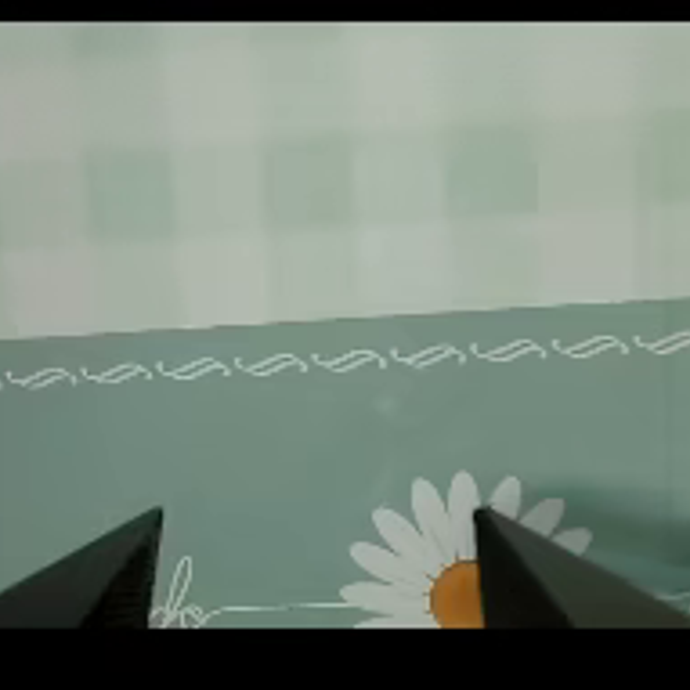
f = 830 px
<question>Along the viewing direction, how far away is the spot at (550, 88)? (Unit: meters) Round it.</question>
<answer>roughly 0.38 meters</answer>
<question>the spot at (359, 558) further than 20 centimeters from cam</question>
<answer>yep</answer>
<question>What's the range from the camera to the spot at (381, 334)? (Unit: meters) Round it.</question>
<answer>roughly 0.39 meters</answer>
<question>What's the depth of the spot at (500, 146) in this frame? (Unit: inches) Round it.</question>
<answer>roughly 15 inches</answer>
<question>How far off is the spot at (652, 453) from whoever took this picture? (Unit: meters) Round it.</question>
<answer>roughly 0.39 meters</answer>
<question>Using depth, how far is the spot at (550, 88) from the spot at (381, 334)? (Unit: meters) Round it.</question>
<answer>roughly 0.13 meters</answer>
